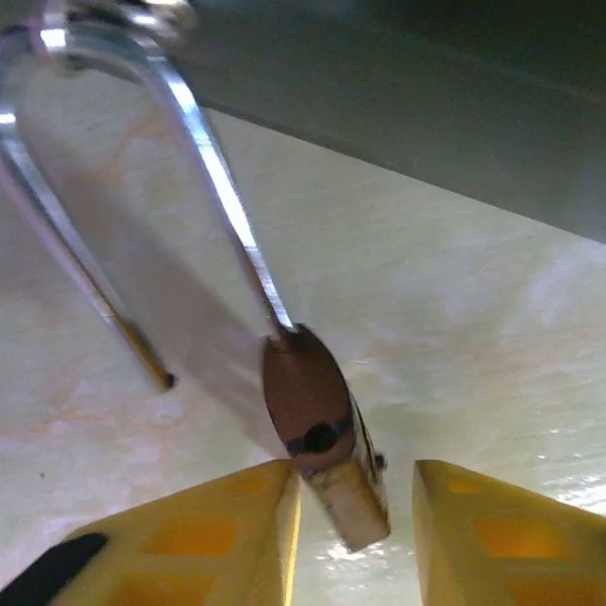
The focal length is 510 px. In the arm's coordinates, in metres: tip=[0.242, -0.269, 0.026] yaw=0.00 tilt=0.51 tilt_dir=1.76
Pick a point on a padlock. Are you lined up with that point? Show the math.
Padlock: pixel (317, 431)
Spot straight below the gripper: (355, 453)
Error right in the image ≈ -0.006 m
Error up in the image ≈ 0.006 m
Image right, in the arm's axes = (cos(yaw), sin(yaw)) = (cos(0.00), sin(0.00)) = (1.000, 0.000)
Image up, in the arm's axes = (-sin(yaw), cos(yaw)) = (0.000, 1.000)
Move = error right · image right + error up · image up = -0.006 · (1.000, 0.000) + 0.006 · (0.000, 1.000) = (-0.006, 0.006) m
New position = tip + move = (0.242, -0.269) + (-0.006, 0.006) = (0.236, -0.263) m
Length of the move = √((-0.006)² + 0.006²) = 0.008 m
Lined up (within 0.02 m)? 0.008 < 0.02, so yes
